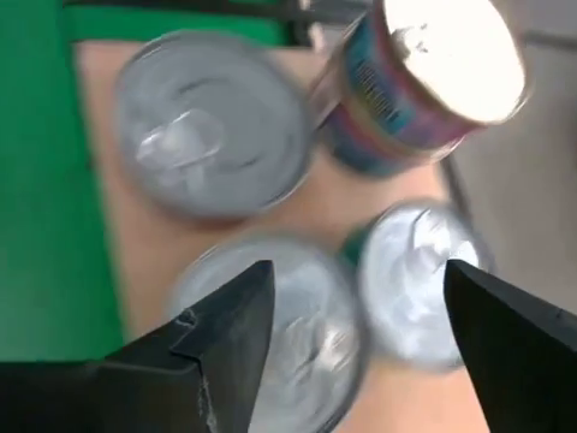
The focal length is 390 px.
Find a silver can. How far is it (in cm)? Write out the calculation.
Position in the image: (215, 124)
Edges: (117, 125), (313, 125)
Size in the image = 313 - 117 = 196 px
True size ≈ 8.2 cm
Depth = focal length · true size / size in the image = 390 · 8.2 / 196 = 16.3 cm
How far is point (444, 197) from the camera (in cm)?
25.6
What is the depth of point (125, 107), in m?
0.15
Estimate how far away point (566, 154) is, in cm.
213.2
